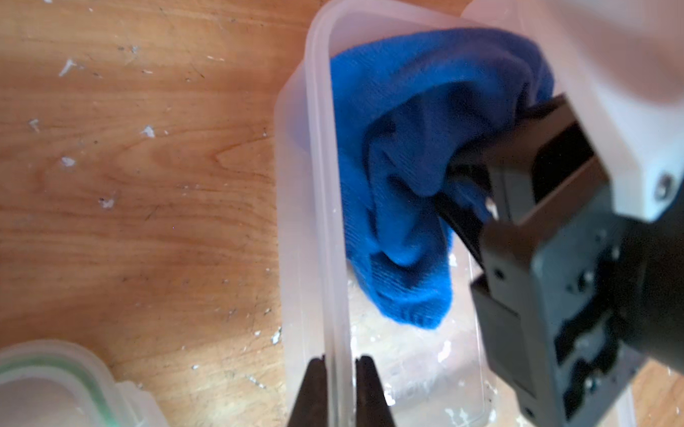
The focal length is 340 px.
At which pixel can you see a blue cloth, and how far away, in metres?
(405, 152), 0.128 metres

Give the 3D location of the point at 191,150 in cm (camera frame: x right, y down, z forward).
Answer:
(-6.0, -2.4, 13.3)

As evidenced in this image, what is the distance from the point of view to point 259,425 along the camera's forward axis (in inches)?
5.63

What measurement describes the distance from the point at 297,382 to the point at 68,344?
81 mm

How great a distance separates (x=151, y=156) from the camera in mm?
127

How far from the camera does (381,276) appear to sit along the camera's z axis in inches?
5.77

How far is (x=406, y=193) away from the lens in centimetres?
13.8

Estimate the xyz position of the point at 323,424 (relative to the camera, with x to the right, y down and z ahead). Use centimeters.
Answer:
(-0.4, 4.1, 7.4)

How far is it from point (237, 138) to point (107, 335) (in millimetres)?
81

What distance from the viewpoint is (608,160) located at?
0.231 ft

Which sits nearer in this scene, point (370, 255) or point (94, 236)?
point (94, 236)

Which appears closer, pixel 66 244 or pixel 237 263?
pixel 66 244

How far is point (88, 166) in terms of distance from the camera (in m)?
0.12

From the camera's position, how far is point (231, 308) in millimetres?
139

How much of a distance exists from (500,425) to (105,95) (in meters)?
0.24

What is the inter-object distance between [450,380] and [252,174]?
143 millimetres

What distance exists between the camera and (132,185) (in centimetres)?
12.4
